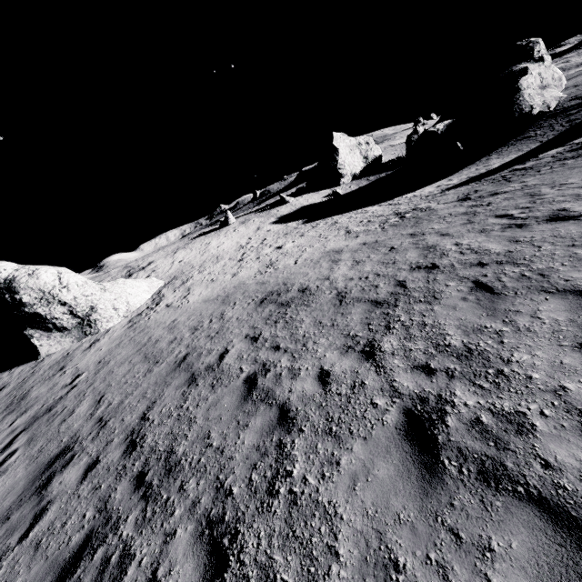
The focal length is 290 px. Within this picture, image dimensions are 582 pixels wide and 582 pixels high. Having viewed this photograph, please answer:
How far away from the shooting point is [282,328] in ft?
30.1

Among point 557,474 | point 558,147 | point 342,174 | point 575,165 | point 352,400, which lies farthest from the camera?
point 342,174

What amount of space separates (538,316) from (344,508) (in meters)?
4.56

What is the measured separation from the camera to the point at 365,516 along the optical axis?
3.46 meters

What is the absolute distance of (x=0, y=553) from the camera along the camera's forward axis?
18.3 ft

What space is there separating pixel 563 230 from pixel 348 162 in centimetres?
4184

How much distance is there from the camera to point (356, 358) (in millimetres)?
6219

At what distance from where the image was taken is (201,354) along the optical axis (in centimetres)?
988

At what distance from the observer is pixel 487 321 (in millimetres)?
5531

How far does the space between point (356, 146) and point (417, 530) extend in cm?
5040

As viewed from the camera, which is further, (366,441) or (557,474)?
(366,441)

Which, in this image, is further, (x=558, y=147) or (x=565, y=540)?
(x=558, y=147)

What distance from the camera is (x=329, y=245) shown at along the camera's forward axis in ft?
58.4

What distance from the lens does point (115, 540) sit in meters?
4.73

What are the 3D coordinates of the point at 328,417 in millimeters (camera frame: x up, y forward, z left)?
(-2204, 5055, -656)

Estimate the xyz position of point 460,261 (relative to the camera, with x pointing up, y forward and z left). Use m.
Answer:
(0.84, 8.25, -4.81)

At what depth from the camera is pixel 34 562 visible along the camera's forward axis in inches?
198

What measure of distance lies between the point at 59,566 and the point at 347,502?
4.94 metres

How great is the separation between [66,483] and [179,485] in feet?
11.6

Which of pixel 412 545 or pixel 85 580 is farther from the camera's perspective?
pixel 85 580

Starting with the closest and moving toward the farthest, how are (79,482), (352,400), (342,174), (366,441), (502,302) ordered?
1. (366,441)
2. (352,400)
3. (502,302)
4. (79,482)
5. (342,174)

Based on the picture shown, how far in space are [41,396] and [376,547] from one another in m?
14.6

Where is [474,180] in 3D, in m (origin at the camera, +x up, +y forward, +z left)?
(7.99, 21.03, -13.24)
